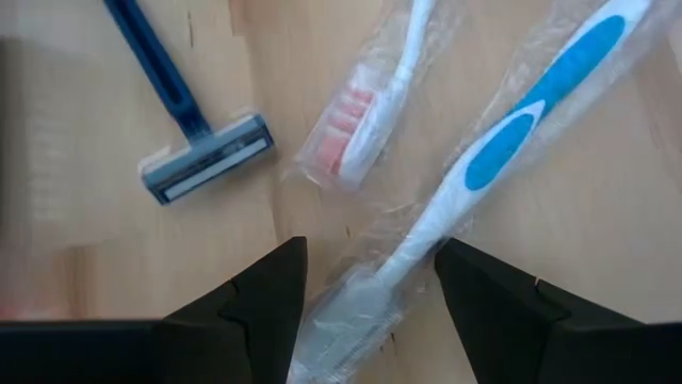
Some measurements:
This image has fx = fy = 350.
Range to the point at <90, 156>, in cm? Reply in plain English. I'd estimate 11.8 cm.
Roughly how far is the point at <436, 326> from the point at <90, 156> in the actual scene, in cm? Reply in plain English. The distance is about 12.7 cm.
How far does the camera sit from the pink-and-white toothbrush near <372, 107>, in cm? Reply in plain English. Somewhere near 11.0 cm.
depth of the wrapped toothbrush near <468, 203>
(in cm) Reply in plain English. Close to 10.1 cm.
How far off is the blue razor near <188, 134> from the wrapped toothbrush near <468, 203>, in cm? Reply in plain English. I get 9.1 cm.
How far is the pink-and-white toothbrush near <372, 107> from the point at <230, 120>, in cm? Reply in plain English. It's about 4.7 cm.
